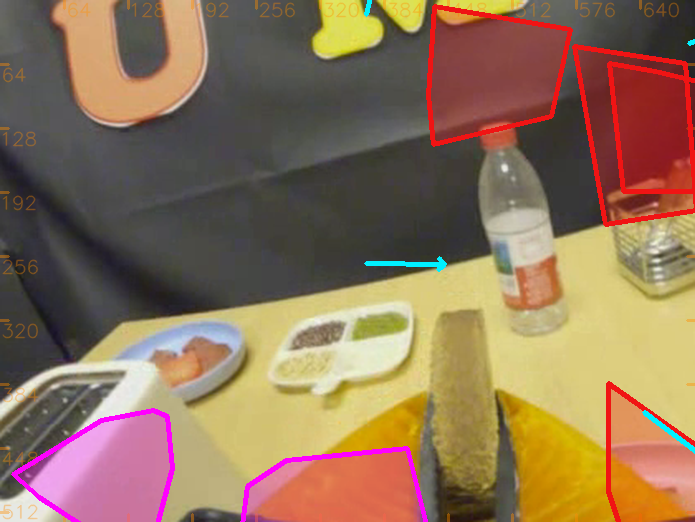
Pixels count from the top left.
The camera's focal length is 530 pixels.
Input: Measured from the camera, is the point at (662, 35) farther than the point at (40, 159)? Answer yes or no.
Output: no
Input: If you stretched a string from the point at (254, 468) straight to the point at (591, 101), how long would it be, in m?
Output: 0.772m
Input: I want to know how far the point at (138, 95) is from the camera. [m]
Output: 0.852m
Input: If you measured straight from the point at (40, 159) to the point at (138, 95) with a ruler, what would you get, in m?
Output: 0.251m
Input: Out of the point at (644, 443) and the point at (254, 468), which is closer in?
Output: the point at (644, 443)
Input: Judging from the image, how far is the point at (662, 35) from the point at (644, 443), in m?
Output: 0.778m
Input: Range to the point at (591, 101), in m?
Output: 0.764m
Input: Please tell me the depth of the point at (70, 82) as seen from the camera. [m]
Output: 0.839m
